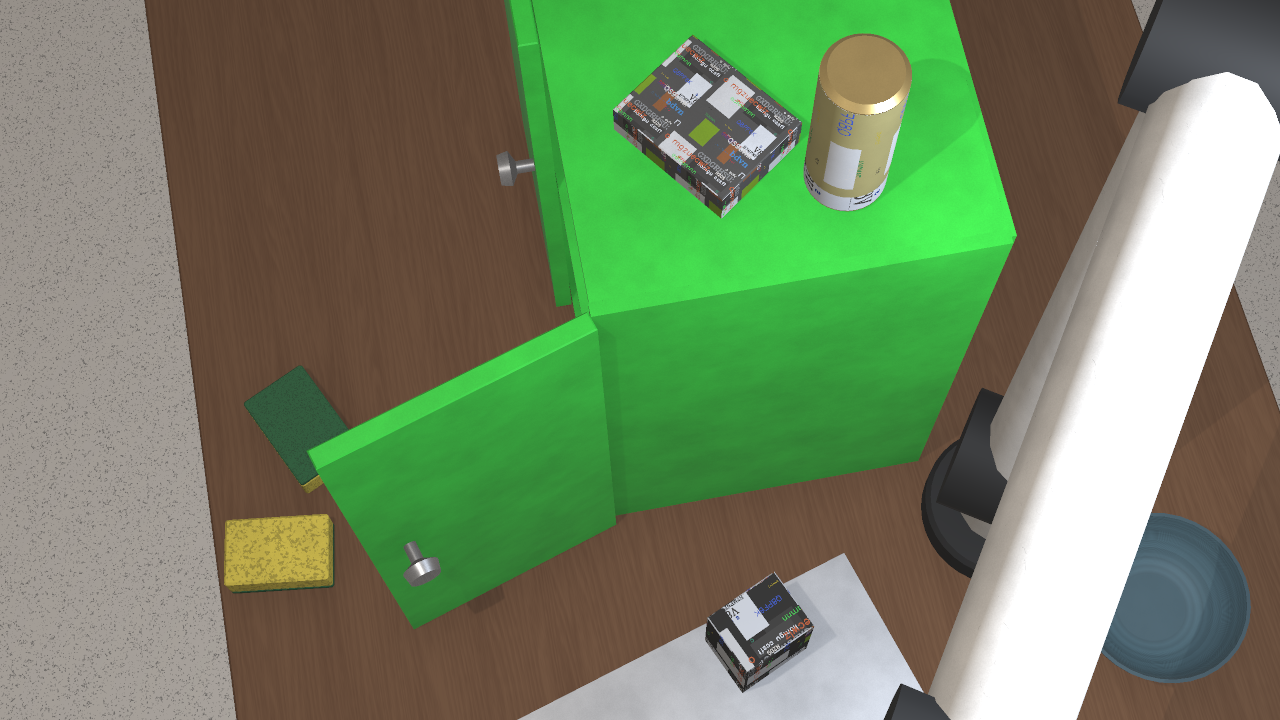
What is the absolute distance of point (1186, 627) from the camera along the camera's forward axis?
147.8 cm

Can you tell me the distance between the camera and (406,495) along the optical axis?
1190 millimetres

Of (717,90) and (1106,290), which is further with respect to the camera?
(717,90)

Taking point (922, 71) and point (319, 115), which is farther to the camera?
point (319, 115)

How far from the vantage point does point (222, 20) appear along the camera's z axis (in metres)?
1.705

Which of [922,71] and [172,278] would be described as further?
[172,278]

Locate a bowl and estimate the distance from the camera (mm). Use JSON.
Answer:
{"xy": [1179, 604], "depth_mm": 1485}

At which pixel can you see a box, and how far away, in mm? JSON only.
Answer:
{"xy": [758, 632], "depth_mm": 1396}

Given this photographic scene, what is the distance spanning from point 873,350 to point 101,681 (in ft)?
4.287

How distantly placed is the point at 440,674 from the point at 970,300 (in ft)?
1.858

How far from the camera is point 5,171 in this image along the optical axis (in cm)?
243.5

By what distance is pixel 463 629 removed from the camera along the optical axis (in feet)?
4.887

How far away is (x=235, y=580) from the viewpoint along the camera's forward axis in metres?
1.475

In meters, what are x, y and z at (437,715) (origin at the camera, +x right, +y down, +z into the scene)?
(-0.167, 0.294, 1.464)

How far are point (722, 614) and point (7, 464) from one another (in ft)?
4.094

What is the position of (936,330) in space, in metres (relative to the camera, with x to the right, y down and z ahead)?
(0.207, -0.021, 1.239)

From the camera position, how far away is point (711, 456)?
1416mm

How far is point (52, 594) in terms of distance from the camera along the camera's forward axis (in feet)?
7.289

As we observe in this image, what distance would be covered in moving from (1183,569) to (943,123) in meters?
0.543
